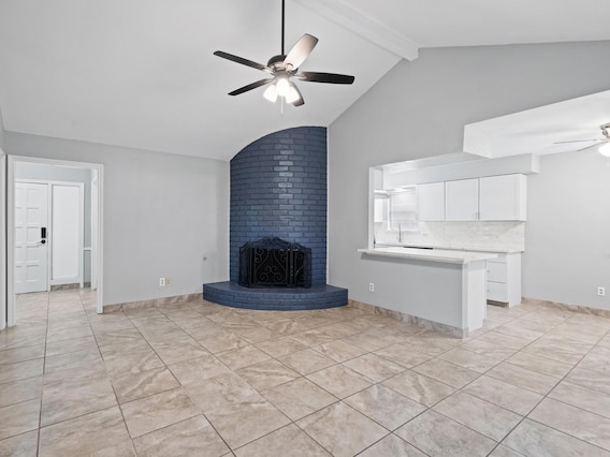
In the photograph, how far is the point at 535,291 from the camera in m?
5.32

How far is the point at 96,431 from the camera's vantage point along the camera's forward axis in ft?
6.17

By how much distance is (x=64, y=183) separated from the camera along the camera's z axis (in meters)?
5.81

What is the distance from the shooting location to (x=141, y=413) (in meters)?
2.08

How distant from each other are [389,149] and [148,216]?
11.9ft

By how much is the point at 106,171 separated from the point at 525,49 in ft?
16.9

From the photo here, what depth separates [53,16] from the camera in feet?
9.04

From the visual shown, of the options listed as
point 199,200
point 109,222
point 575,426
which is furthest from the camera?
point 199,200

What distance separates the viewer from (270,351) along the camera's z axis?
3167 mm

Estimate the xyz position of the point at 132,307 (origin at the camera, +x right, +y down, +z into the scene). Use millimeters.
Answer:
(-2513, 1148, 4644)

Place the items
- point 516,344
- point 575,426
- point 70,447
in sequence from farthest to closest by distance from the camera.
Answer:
1. point 516,344
2. point 575,426
3. point 70,447

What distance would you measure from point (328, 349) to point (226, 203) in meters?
3.30

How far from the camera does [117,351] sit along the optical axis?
3.11 metres

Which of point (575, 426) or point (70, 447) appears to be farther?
point (575, 426)

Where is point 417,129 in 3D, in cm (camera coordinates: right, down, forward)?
(142, -126, 418)

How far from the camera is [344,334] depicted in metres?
3.72

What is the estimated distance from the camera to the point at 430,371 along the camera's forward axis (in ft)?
9.19

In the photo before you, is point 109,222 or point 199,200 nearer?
point 109,222

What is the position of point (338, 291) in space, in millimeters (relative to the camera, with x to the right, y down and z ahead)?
(506, 951, 4952)

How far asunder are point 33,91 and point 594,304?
764cm

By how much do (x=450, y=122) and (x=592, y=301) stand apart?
3.46m

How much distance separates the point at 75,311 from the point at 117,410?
311cm
